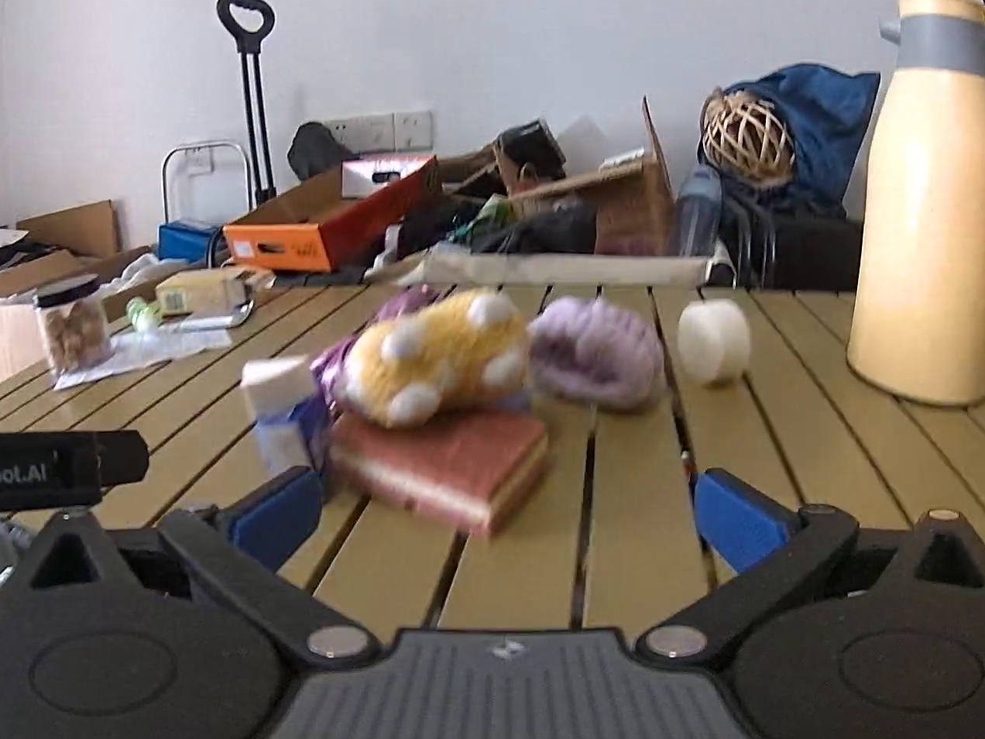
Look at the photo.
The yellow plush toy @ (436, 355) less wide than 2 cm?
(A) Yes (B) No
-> B
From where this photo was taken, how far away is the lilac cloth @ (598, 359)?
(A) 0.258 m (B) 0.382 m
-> B
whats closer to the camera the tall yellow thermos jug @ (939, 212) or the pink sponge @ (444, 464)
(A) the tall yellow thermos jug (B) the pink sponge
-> B
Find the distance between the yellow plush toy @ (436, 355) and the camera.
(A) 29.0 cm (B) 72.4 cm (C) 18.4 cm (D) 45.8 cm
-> A
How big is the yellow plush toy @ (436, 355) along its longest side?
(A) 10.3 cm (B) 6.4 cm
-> A
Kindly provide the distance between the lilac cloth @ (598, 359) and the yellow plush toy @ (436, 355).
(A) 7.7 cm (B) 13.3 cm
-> B
